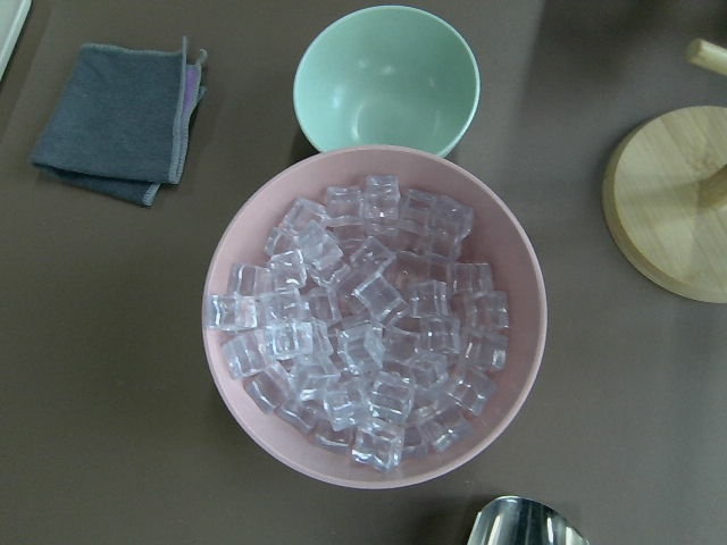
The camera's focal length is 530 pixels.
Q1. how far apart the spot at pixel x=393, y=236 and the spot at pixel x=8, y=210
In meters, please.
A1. 0.342 m

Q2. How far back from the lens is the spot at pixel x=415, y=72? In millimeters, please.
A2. 413 mm

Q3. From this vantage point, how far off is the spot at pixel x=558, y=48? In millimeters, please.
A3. 432 mm

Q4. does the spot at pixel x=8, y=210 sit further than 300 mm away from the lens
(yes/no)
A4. Yes

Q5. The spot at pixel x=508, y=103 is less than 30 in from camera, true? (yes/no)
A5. Yes

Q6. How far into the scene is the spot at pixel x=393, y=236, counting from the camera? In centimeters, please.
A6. 36.4 cm

